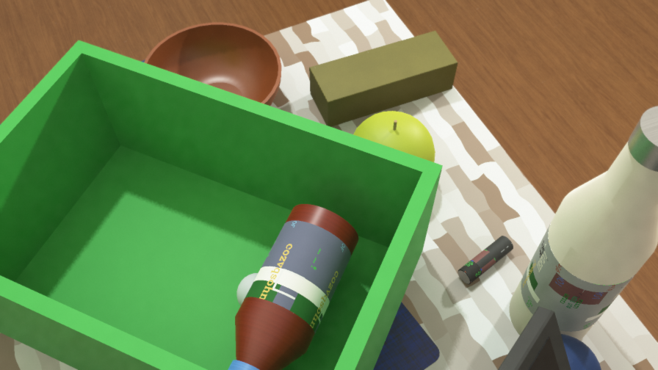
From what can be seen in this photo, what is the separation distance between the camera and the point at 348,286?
1.767ft

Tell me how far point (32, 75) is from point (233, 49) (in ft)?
4.435

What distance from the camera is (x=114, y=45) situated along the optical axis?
186.9cm

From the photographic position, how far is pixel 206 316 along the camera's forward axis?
524 mm

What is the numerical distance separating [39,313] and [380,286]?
0.670ft

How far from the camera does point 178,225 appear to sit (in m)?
0.570

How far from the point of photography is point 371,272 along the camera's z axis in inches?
21.47

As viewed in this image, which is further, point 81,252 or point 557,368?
point 81,252

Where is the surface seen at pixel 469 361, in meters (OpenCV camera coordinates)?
(0.106, 0.133, 0.507)

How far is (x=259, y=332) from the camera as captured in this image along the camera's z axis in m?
0.446

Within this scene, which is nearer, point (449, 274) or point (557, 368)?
point (557, 368)

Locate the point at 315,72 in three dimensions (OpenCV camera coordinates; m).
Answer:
(-0.013, -0.104, 0.624)

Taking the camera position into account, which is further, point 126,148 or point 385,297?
point 126,148

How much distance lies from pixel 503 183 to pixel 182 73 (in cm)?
32.1

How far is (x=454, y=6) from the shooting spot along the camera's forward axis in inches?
76.94

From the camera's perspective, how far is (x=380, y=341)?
47.9 centimetres

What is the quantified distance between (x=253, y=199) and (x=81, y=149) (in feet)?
0.490
